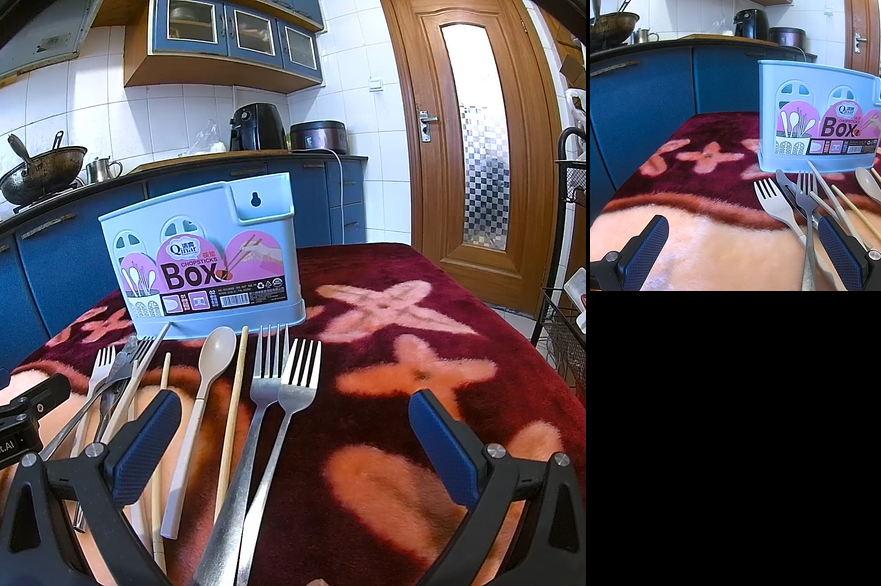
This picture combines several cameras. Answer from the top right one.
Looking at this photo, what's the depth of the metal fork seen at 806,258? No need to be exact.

0.11 m

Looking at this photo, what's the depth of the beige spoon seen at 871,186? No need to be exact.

0.17 m

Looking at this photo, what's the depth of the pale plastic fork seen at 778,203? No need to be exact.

0.17 m

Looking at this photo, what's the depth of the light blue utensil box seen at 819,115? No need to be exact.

0.20 m

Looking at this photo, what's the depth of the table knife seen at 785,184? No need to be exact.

0.20 m

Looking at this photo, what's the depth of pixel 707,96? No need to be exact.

0.70 m

